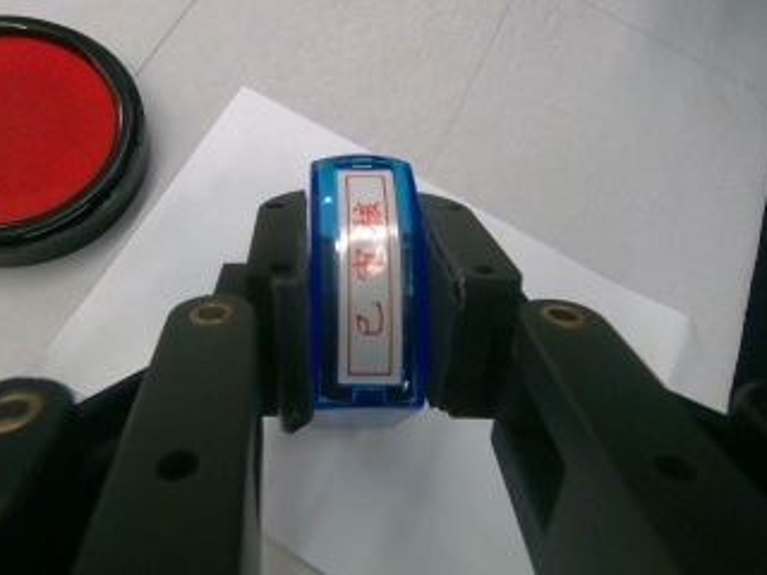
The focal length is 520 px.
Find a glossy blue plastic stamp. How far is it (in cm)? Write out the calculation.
Position in the image: (367, 247)
Endpoints: (367, 156), (367, 425)
Apparent size = 425 - 156 = 269 px
Real size ≈ 5.5 cm
Distance from the camera = focal length * real size / apparent size = 520 * 5.5 / 269 = 10.6 cm
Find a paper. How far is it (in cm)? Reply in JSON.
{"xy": [389, 504], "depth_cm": 12.8}
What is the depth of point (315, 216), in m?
0.10
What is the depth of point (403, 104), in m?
0.17
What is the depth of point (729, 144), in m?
0.18
